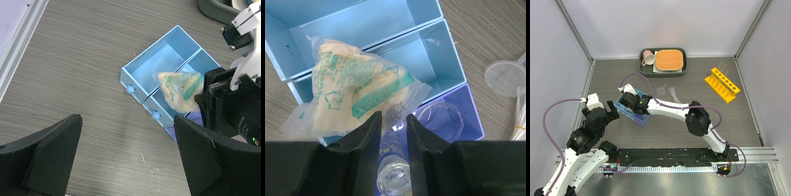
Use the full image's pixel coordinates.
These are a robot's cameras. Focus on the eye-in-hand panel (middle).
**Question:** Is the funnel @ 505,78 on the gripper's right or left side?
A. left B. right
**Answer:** B.

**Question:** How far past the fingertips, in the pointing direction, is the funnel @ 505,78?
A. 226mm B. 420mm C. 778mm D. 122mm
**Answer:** D.

